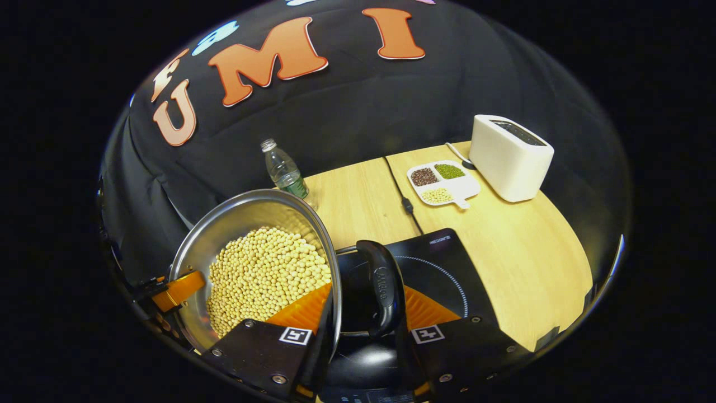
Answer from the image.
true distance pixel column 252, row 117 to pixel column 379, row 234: 47.2cm
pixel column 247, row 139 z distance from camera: 42.1cm
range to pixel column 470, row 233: 20.7cm
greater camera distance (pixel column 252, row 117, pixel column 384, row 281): Pixel column 252, row 117
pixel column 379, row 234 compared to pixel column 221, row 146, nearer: Pixel column 379, row 234
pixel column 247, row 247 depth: 19.7cm
